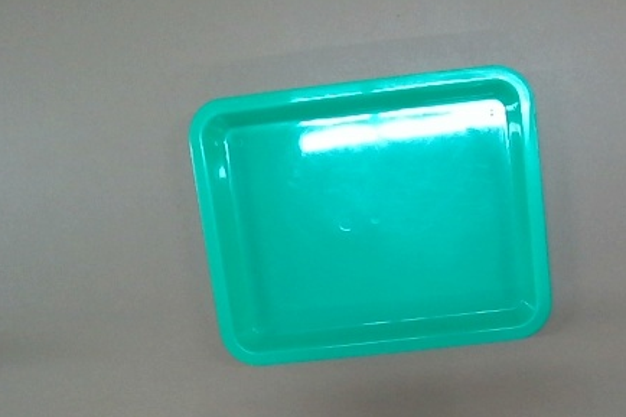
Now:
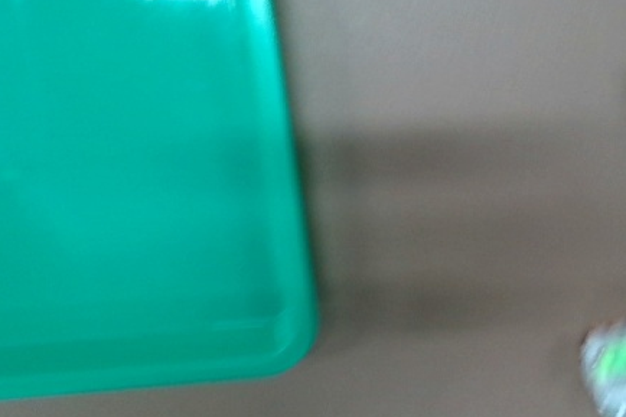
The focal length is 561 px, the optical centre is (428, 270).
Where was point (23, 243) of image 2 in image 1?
[373, 262]
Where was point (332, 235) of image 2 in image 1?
[554, 252]
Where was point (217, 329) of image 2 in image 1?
[480, 316]
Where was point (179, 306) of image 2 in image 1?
[458, 301]
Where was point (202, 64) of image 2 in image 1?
[486, 154]
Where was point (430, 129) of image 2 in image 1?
[613, 184]
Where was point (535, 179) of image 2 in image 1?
out of view
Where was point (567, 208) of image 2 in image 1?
out of view
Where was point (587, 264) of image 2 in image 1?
out of view
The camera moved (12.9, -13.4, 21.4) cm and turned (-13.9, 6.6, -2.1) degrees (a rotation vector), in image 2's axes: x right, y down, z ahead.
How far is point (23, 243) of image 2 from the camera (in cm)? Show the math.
Match in image 1: (373, 262)
Lens distortion: small
Corrected for the turn = (373, 262) rotated by (13.9, -6.6, 2.1) degrees = (306, 118)
Shift in x = 306 - 23 = 283 px
Pixels from centre = 306 - 428 = -122 px
Depth = (focal length · move right - pixels from centre · move ahead) / shift = (561 · 12.9 - (-122) · 21.4) / 283 = (7236.9 - (-2610.8)) / 283 = 9847.7 / 283 = 34.8 cm
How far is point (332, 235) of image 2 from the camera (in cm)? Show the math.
Match in image 1: (554, 252)
Lens distortion: small
Corrected for the turn = (554, 252) rotated by (13.9, -6.6, 2.1) degrees = (494, 117)
Shift in x = 494 - 332 = 162 px
Pixels from centre = 494 - 428 = 66 px
Depth = (focal length · move right - pixels from centre · move ahead) / shift = (561 · 12.9 - 66 · 21.4) / 162 = (7236.9 - 1412.4) / 162 = 5824.5 / 162 = 36.0 cm
